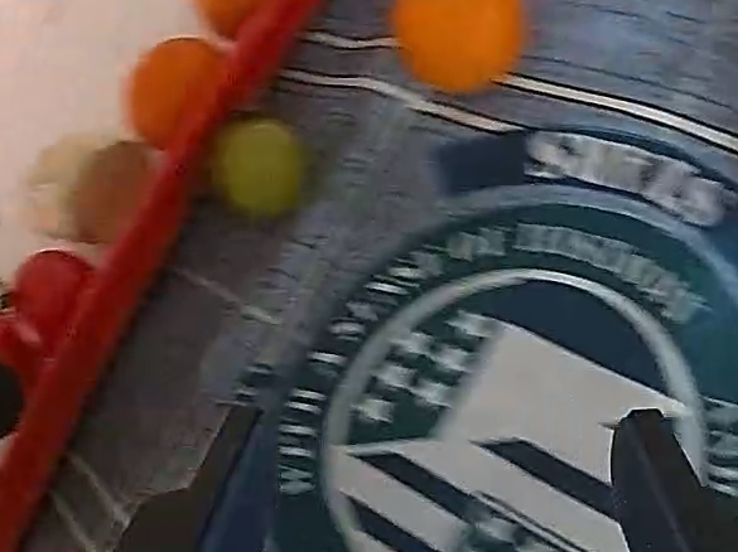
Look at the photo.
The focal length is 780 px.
Any idea how wide the green grape-like fruit at (261,158) is? The green grape-like fruit at (261,158): about 26 millimetres.
